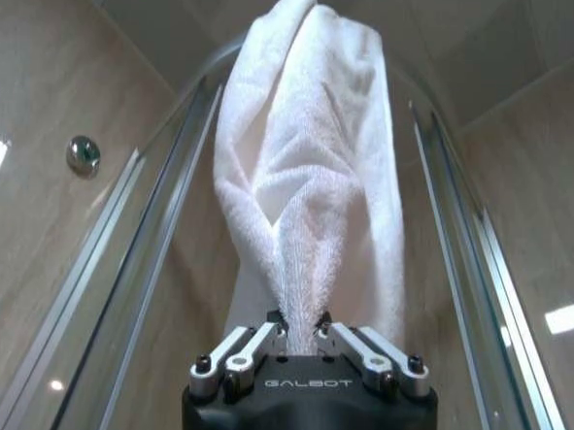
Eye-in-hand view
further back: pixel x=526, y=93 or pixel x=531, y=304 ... pixel x=526, y=93
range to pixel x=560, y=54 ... 1100 mm
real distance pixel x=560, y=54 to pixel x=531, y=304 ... 694 mm
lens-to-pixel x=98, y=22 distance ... 1153 mm
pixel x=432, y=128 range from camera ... 862 mm
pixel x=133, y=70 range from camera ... 1216 mm
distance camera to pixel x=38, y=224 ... 805 mm
